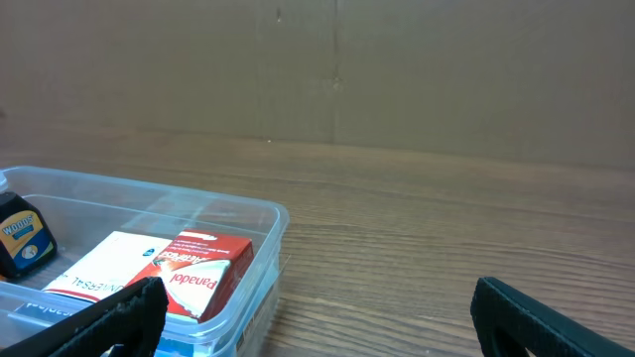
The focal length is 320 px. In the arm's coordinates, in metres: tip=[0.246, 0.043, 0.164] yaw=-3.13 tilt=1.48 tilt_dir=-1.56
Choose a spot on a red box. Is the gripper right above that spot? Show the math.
Red box: pixel (201, 264)
Spot straight below the gripper: below the picture
Offset right in the picture ≈ -0.090 m
Offset up in the picture ≈ 0.121 m
Picture right, in the arm's axes = (cos(yaw), sin(yaw)) = (cos(-3.13), sin(-3.13)) = (-1.000, -0.012)
Picture up, in the arm's axes = (-sin(yaw), cos(yaw)) = (0.012, -1.000)
Move = offset right · picture right + offset up · picture up = -0.090 · (-1.000, -0.012) + 0.121 · (0.012, -1.000) = (0.091, -0.120) m
New position = tip + move = (0.246, 0.043) + (0.091, -0.120) = (0.337, -0.077) m
Length of the move = √(0.091² + (-0.120)²) = 0.151 m
Lined up (within 0.02 m)? 0.151 ≥ 0.02, so no
